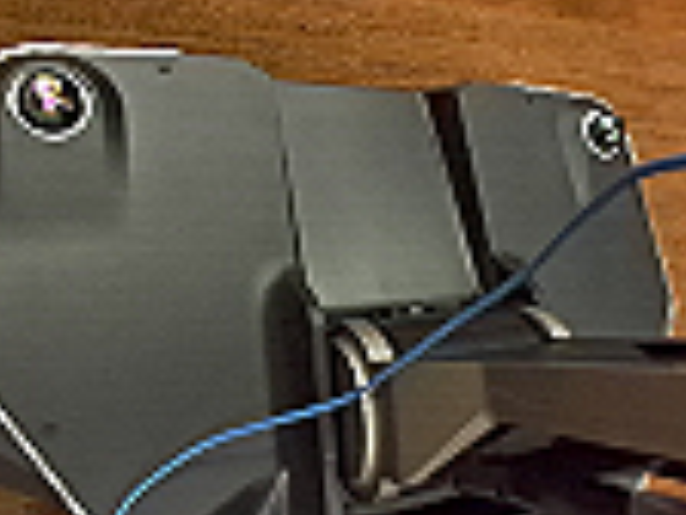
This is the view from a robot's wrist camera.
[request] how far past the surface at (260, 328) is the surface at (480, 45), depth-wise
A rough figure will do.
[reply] 0.44 m
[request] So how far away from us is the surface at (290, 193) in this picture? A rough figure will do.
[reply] 0.50 m
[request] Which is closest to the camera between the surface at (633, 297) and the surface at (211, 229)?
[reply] The surface at (211, 229)
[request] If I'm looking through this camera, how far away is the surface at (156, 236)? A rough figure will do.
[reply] 0.43 m
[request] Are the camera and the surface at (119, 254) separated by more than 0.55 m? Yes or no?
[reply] No
